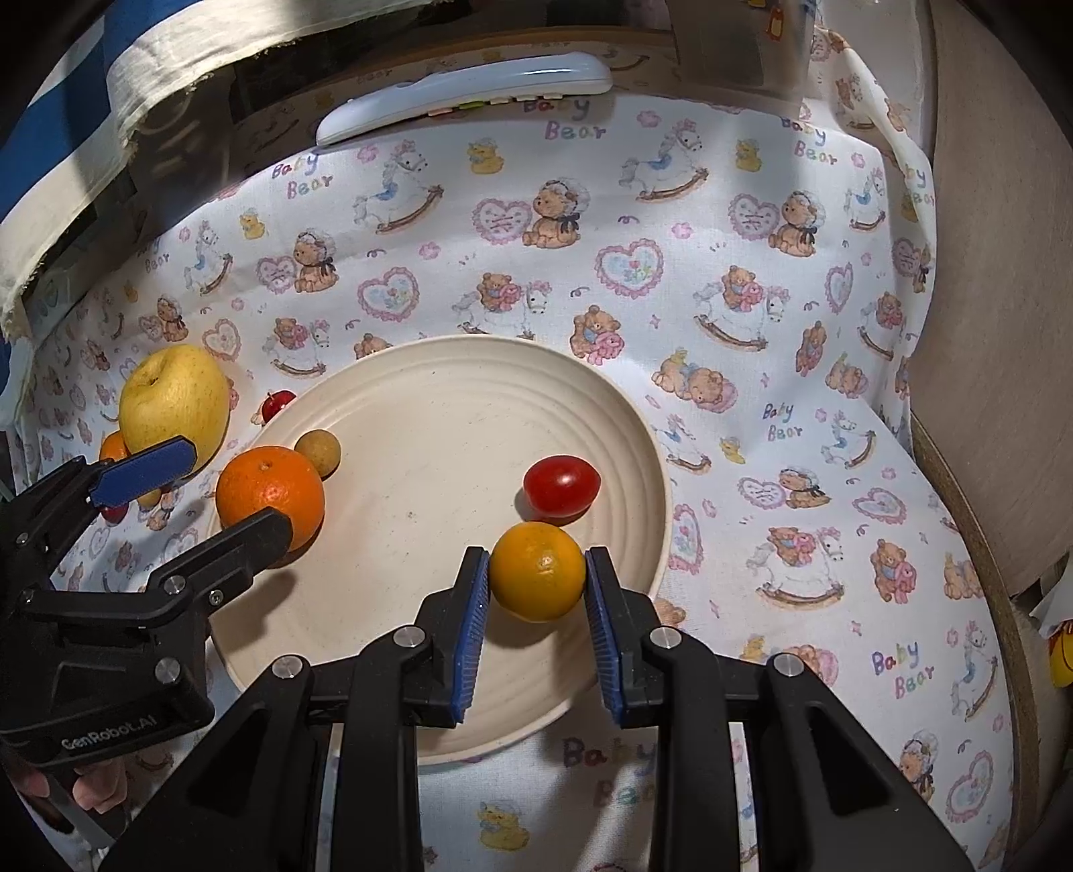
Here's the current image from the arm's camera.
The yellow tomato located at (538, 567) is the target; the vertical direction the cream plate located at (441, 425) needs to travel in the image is down.
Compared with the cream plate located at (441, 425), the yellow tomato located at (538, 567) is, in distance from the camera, closer.
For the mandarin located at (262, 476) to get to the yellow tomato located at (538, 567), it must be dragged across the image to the right.
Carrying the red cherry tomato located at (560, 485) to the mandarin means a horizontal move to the left in the frame.
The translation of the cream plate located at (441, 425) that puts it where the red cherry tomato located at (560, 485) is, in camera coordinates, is 5.4 centimeters to the right, 2.5 centimeters down and 4.7 centimeters back.
